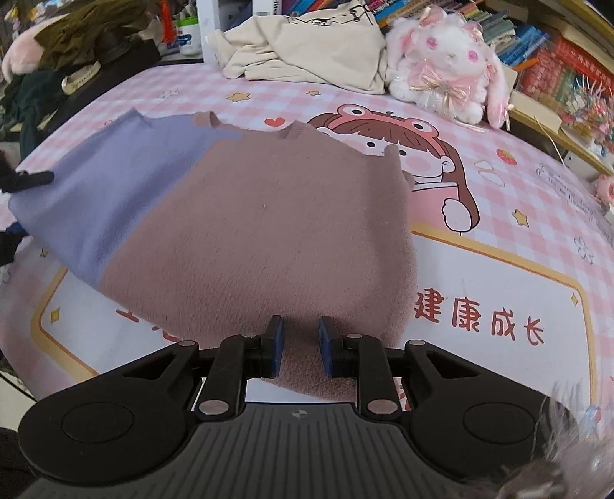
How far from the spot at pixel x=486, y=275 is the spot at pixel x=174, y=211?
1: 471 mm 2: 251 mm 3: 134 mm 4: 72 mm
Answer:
2
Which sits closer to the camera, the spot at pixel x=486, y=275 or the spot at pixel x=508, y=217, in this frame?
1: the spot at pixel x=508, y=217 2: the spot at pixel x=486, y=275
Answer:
2
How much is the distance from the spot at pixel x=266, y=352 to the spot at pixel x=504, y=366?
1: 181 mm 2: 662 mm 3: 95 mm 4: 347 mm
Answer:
1
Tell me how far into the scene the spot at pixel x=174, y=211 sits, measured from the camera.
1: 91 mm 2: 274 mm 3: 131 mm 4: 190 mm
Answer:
4
